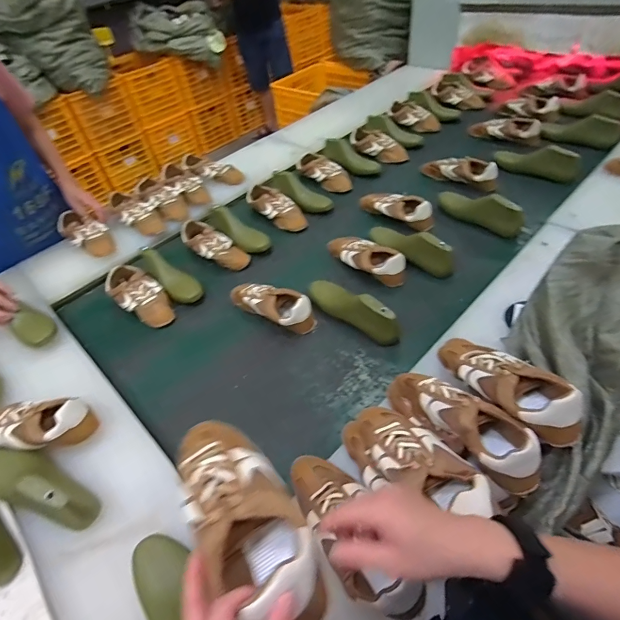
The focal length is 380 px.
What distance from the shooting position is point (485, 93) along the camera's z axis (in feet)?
5.652

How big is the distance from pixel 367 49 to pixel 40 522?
2.419 meters

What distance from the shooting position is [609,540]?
619mm

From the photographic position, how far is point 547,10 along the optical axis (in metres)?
1.507

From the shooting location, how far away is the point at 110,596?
0.520 metres

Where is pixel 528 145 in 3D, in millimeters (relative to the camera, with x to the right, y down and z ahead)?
(745, -559, 1332)

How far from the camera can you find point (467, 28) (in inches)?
72.90

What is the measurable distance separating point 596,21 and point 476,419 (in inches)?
67.11

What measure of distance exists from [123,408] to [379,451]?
19.97 inches

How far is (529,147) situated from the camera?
1.330 m

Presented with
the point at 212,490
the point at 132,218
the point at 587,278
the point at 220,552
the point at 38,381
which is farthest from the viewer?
the point at 132,218

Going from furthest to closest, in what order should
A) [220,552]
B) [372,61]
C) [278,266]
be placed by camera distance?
[372,61]
[278,266]
[220,552]

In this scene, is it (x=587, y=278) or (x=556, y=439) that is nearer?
(x=556, y=439)

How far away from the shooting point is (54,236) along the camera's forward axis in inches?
44.82

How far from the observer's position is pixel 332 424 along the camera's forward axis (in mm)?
714

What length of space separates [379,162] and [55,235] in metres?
1.067

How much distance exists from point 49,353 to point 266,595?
31.69 inches

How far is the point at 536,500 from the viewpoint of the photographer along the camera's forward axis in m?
0.552

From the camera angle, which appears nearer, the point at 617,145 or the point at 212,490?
the point at 212,490

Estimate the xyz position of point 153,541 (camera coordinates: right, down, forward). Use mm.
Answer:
(-228, 337, 540)

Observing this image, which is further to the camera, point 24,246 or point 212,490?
point 24,246

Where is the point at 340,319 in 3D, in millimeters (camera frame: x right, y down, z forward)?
(70, 23, 876)

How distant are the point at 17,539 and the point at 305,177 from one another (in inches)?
45.95
